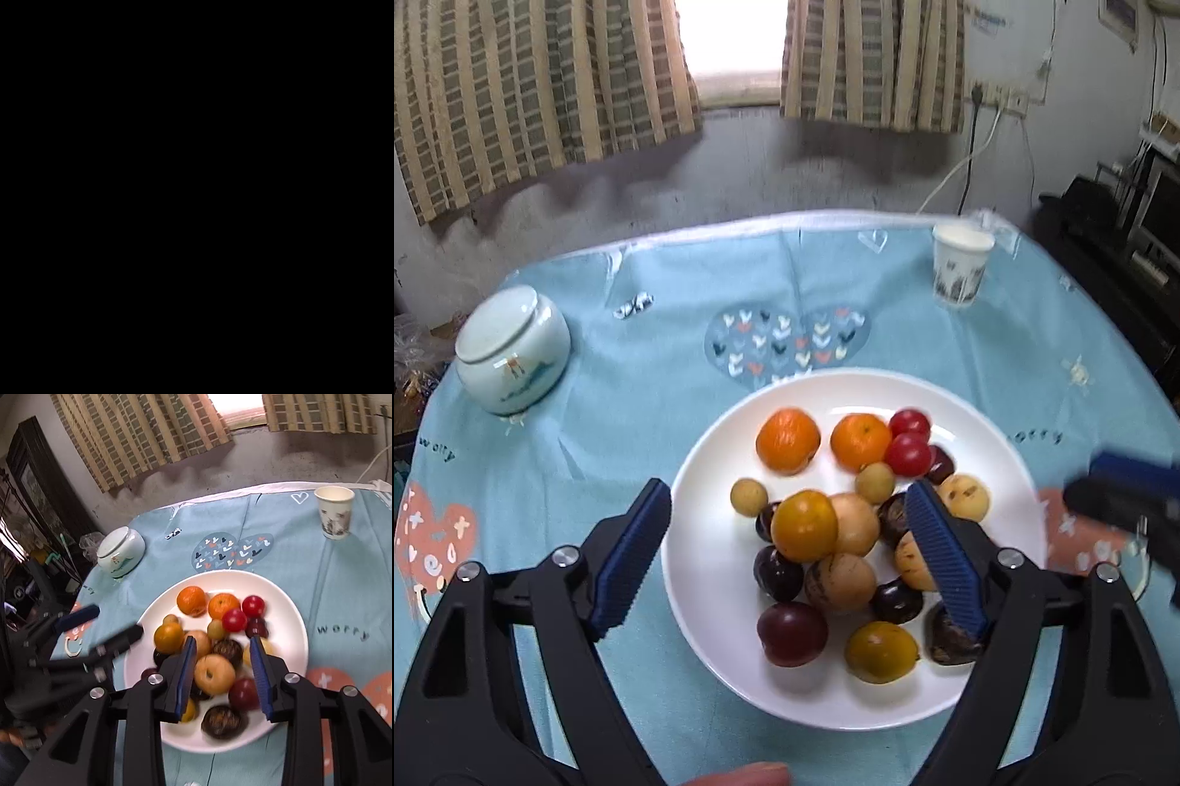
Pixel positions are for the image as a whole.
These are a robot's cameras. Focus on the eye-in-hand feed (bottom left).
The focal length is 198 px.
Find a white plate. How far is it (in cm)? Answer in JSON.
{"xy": [294, 619], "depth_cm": 22.3}
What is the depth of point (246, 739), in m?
0.157
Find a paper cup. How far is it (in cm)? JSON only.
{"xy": [335, 512], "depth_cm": 26.8}
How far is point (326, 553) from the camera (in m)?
0.297
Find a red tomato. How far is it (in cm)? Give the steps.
Position in the image: (233, 619)
Edge pixels: (222, 625), (247, 617)
Apparent size = sqrt((247 - 222)^2 + (625 - 617)^2) = 26 px
Actual size ≈ 3.1 cm
Depth = focal length * actual size / apparent size = 198 * 3.1 / 26 = 23.6 cm
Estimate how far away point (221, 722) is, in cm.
17.3
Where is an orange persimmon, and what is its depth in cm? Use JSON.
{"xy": [168, 638], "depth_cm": 22.4}
